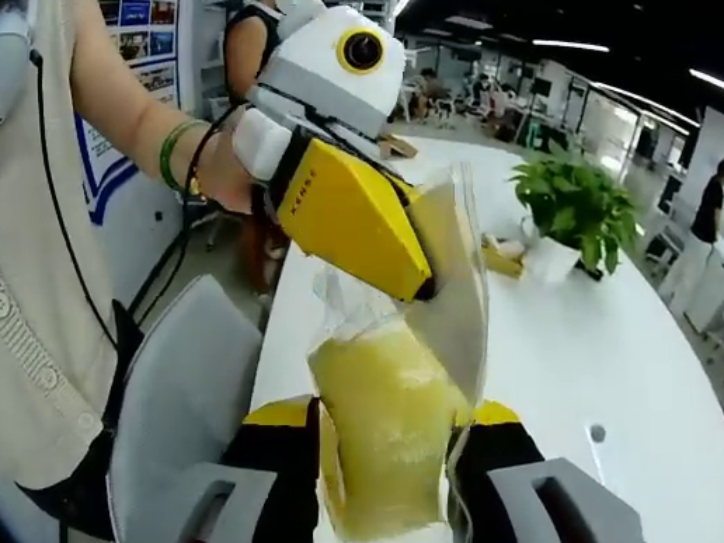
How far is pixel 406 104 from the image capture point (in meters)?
4.758

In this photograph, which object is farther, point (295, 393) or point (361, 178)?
point (295, 393)

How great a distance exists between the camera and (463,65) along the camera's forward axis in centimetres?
449.7

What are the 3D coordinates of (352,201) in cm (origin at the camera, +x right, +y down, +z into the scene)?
(-0.2, -1.7, 7.2)

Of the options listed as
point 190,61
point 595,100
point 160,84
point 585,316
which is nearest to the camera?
point 585,316

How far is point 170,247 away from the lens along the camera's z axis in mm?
1887

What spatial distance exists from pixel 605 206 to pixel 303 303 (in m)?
0.689

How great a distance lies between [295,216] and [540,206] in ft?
2.261

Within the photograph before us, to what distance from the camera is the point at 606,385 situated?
1.407 feet

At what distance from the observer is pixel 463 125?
15.903 feet

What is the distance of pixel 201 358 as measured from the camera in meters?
0.387

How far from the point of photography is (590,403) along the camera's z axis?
404 mm

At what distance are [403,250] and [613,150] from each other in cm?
646.6

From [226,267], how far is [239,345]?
1.552 meters

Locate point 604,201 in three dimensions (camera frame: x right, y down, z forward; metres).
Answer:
(0.520, -0.153, 0.469)

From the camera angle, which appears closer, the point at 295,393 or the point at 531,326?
the point at 295,393

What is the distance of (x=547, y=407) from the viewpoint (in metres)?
0.413

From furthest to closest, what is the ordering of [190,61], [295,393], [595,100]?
[595,100] → [190,61] → [295,393]

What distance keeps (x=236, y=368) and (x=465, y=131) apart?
558.7cm

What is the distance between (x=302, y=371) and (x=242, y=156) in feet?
1.425

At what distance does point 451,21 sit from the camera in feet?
12.935

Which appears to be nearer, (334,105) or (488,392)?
(334,105)

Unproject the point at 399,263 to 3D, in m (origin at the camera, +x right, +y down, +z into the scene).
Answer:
(0.008, -0.002, 0.067)
